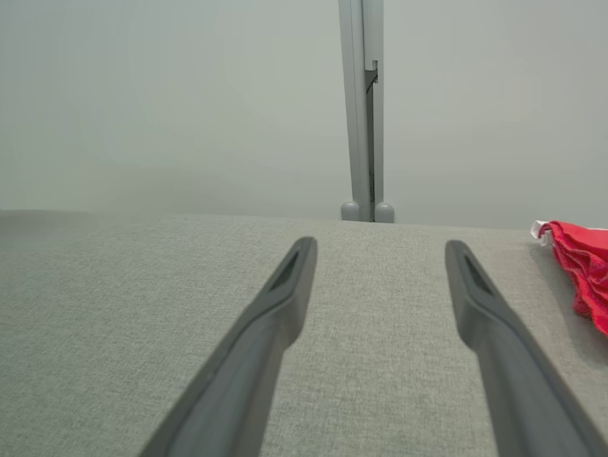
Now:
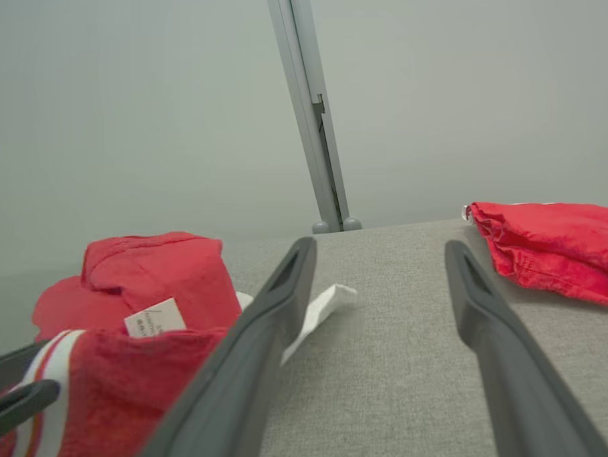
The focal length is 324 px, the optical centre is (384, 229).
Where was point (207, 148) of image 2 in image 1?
[242, 103]
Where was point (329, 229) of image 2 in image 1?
[360, 212]
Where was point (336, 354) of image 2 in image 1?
[378, 398]
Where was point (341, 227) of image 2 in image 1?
[372, 212]
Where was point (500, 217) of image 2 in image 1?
[604, 253]
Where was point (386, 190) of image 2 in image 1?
[428, 179]
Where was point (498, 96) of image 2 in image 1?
[577, 92]
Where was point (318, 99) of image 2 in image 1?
[372, 66]
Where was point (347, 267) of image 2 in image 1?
[391, 275]
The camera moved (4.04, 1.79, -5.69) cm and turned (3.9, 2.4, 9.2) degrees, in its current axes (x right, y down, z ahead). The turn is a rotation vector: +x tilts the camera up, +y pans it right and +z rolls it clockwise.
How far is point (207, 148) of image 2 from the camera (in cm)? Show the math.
Match in image 1: (242, 103)
Lens distortion: small
Corrected for the turn = (242, 103) rotated by (-3.9, -2.4, -9.2) degrees = (212, 151)
Shift in x = 212 - 207 = 5 px, too small to triangulate
Estimated depth ≈ 63.2 cm
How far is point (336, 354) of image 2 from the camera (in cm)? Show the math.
Match in image 1: (378, 398)
Lens distortion: small
Corrected for the turn = (378, 398) rotated by (-3.9, -2.4, -9.2) degrees = (394, 427)
Shift in y = 427 - 354 = 73 px
Pixels from centre = 427 - 229 = 198 px
Depth = (focal length · move down - pixels from centre · move ahead) / shift = (324 · 1.79 - 198 · (-5.69)) / 73 = (579.96 - (-1126.62)) / 73 = 1706.58 / 73 = 23.4 cm
